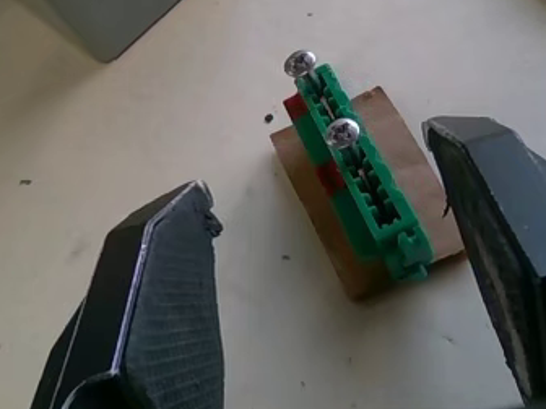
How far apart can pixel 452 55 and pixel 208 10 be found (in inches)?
2.99

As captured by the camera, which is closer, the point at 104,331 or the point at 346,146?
the point at 104,331

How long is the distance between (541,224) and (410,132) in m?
0.08

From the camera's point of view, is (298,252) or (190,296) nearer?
(190,296)

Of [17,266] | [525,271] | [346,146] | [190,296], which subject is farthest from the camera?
[17,266]

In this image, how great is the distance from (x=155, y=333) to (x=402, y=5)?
119 mm

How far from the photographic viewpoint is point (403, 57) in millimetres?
154

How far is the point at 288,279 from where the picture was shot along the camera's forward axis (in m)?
0.14

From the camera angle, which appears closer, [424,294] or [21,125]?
[424,294]

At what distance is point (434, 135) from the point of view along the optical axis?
95 mm

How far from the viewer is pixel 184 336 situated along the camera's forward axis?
81 millimetres

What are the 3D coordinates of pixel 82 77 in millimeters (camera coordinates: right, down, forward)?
(-58, -39, 189)

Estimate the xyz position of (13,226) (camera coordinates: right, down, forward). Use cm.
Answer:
(-6.9, 0.6, 17.0)

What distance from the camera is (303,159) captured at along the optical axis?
0.15 meters

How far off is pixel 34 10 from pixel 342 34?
0.334ft

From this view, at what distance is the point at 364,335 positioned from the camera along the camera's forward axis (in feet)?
0.42

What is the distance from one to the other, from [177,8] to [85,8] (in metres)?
0.03

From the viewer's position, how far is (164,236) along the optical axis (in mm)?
84

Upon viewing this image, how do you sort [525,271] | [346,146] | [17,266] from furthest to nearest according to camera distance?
[17,266]
[346,146]
[525,271]

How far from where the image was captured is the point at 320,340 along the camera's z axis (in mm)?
130

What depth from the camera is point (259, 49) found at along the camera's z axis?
17.3 centimetres

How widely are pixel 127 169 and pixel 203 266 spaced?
79mm

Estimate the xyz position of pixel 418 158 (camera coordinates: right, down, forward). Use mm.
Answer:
(31, -10, 137)
